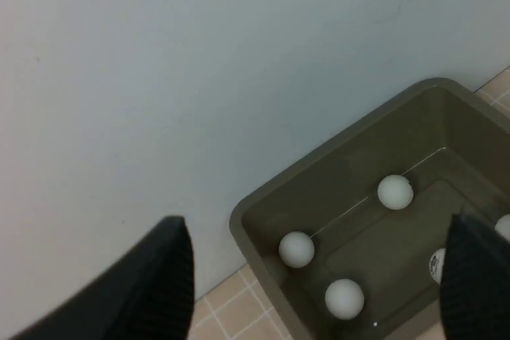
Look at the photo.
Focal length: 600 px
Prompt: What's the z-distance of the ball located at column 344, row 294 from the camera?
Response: 23.6 inches

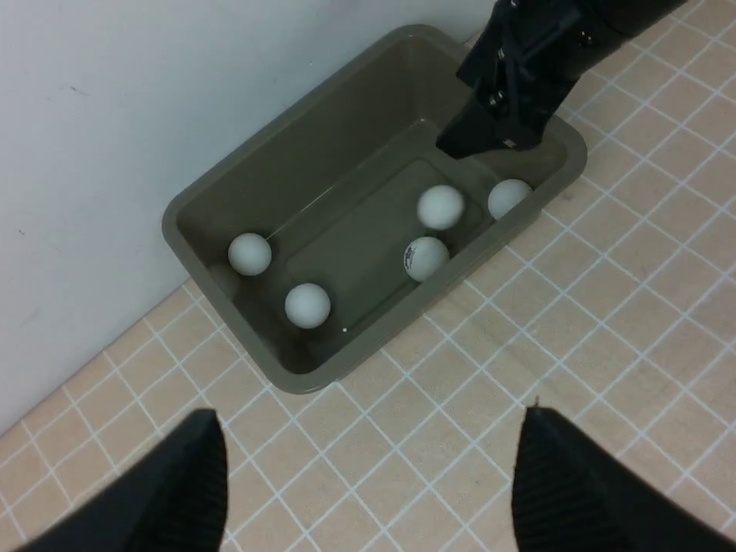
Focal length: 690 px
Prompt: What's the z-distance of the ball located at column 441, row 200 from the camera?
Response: 23.9 inches

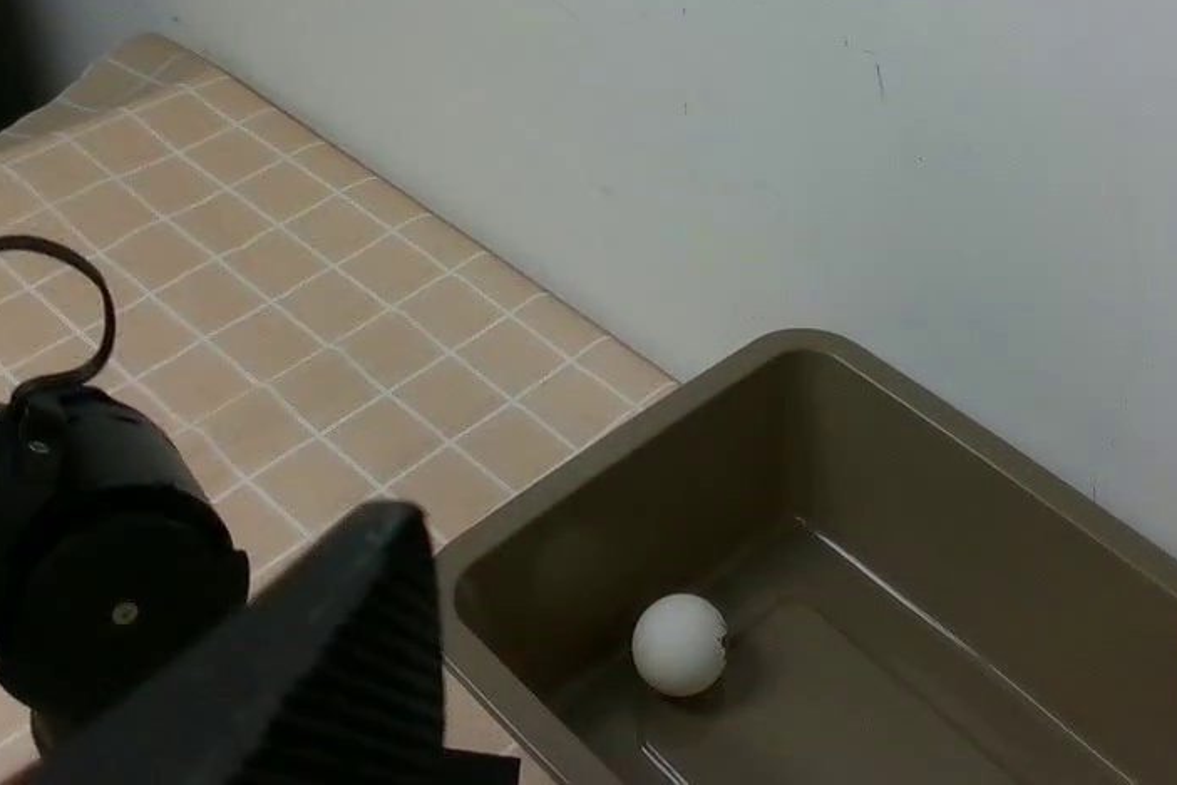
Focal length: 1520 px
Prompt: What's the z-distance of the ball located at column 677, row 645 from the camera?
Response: 24.1 inches

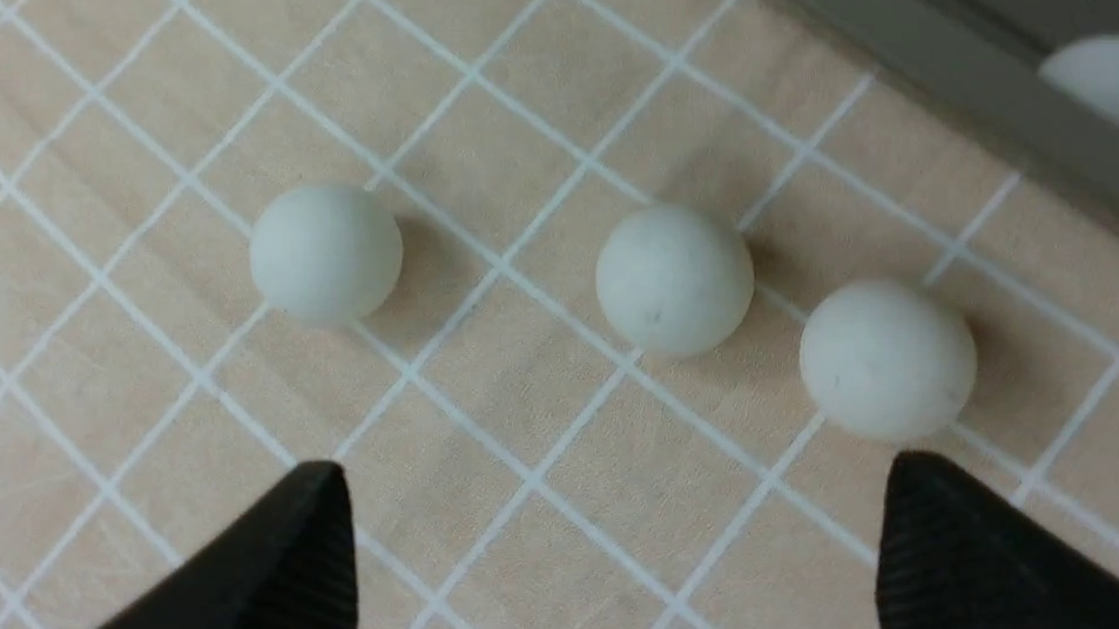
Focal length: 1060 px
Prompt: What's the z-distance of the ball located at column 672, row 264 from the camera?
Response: 9.9 inches

